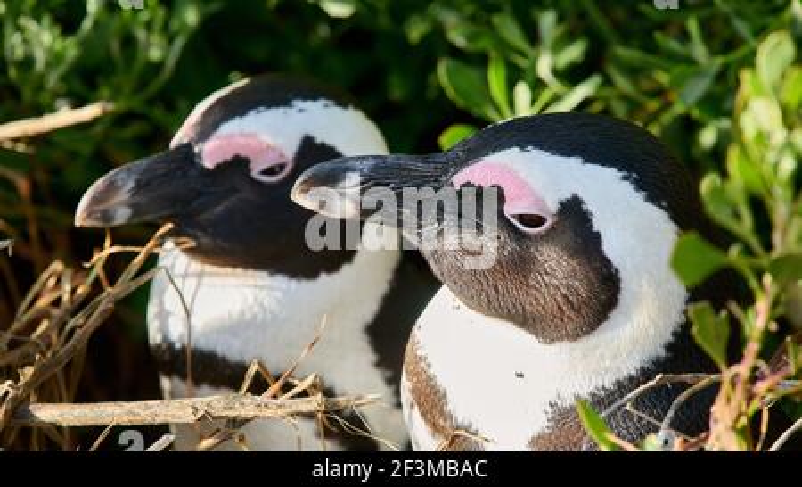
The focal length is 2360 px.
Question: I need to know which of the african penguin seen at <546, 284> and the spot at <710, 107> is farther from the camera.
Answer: The spot at <710, 107>

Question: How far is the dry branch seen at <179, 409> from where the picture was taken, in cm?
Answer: 93 centimeters

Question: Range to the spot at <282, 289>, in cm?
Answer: 108 centimeters

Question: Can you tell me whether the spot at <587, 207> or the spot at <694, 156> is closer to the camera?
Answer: The spot at <587, 207>

